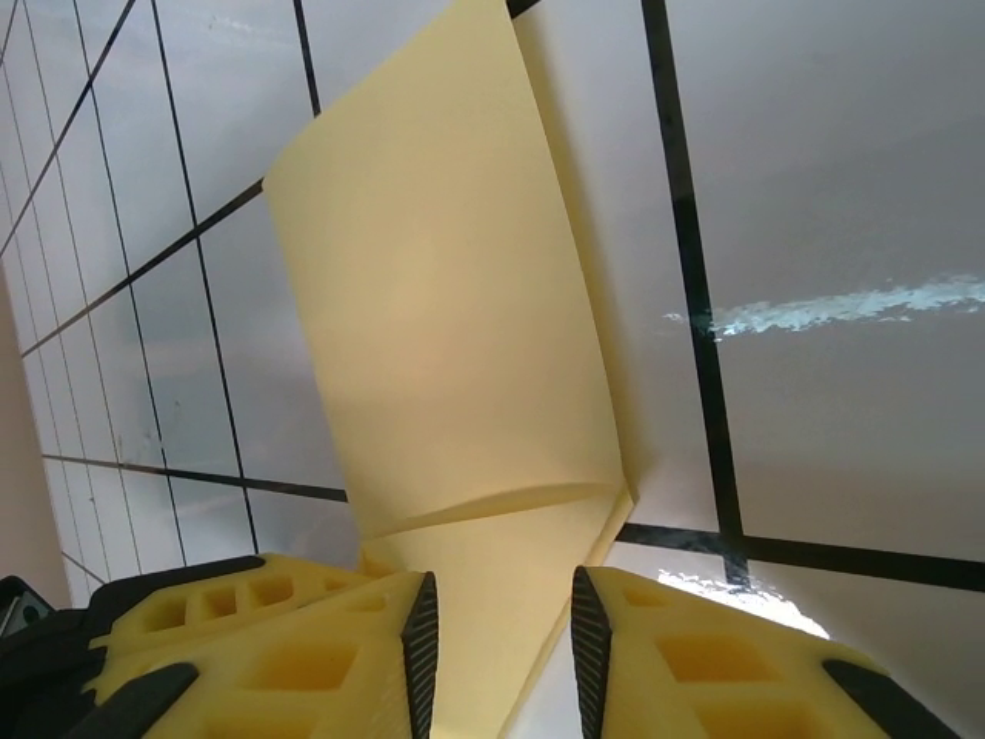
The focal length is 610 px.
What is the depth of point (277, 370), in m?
0.20
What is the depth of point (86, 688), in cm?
12.3
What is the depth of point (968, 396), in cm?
7.4
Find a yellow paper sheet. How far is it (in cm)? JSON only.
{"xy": [422, 227], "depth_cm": 13.9}
